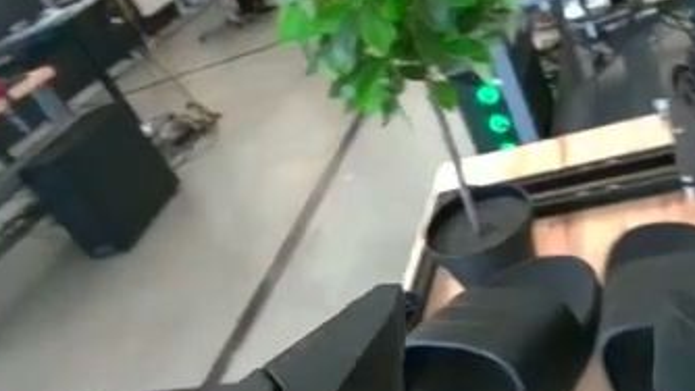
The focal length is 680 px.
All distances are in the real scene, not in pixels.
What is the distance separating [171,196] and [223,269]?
1091 millimetres

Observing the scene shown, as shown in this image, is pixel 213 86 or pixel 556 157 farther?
pixel 213 86

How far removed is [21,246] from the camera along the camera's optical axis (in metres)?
4.369

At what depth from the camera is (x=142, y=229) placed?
12.632 ft

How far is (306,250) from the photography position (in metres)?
2.952

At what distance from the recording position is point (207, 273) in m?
3.191

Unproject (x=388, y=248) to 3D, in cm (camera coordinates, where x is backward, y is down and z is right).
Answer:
(-267.8, 20.9, 16.7)

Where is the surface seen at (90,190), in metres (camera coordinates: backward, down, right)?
(-3.668, -0.025, -1.256)

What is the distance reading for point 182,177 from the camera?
14.162ft

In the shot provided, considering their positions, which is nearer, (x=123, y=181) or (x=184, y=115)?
(x=123, y=181)

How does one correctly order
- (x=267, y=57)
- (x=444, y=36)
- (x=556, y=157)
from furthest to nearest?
1. (x=267, y=57)
2. (x=556, y=157)
3. (x=444, y=36)

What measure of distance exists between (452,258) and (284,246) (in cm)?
243.2

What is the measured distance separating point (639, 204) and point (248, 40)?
5589 mm

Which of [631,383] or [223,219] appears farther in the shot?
[223,219]

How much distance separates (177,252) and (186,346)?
82.0 cm

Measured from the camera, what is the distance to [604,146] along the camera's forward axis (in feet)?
2.848

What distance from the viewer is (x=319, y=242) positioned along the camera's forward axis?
297.5cm

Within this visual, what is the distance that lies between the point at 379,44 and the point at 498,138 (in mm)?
2014

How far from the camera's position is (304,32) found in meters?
0.523

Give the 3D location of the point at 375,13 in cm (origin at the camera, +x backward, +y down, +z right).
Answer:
(-48.9, -13.0, 2.2)

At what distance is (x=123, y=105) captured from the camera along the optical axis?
3.933 meters

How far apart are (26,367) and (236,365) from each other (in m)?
1.204

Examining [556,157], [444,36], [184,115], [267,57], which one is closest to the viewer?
[444,36]
